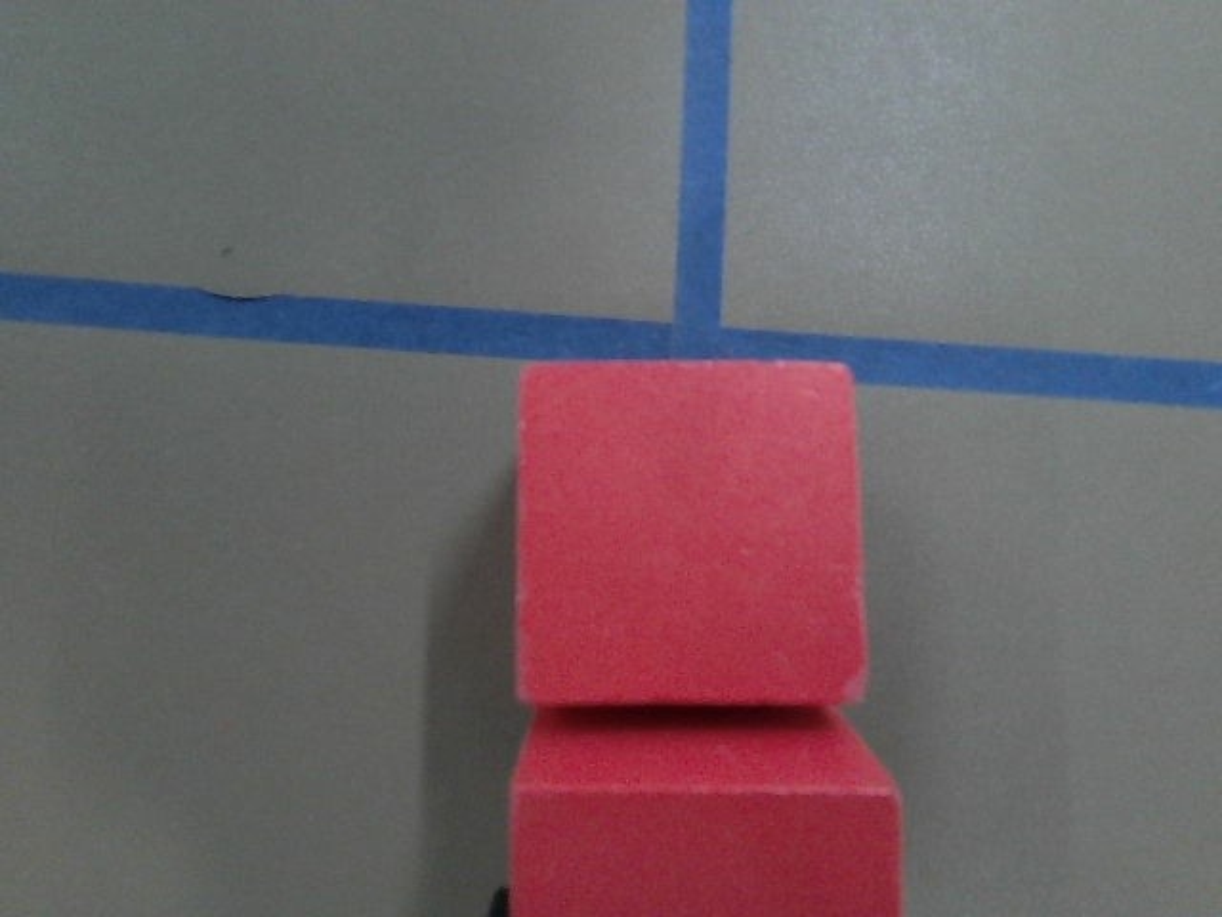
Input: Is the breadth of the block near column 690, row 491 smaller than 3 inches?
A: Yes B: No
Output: A: Yes
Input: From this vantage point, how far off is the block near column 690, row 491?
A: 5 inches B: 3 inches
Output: A: 5 inches
